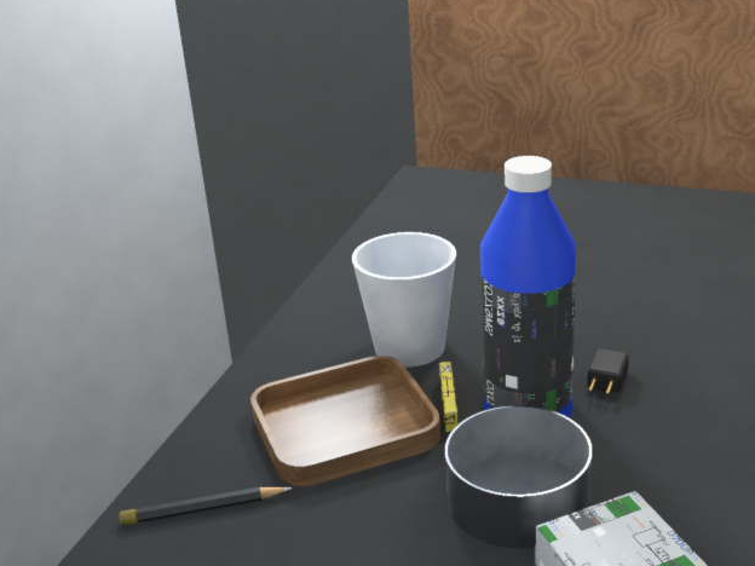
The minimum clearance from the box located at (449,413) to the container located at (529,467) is 3.8 cm.
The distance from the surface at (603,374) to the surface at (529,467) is 10.9 cm.
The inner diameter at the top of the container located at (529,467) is 8.9 cm.
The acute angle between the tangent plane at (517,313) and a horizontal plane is 90 degrees.
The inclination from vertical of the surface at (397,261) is 8 degrees.
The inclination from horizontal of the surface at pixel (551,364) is 90 degrees.
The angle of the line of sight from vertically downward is 62 degrees.
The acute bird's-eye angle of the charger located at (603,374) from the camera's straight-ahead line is 25 degrees.
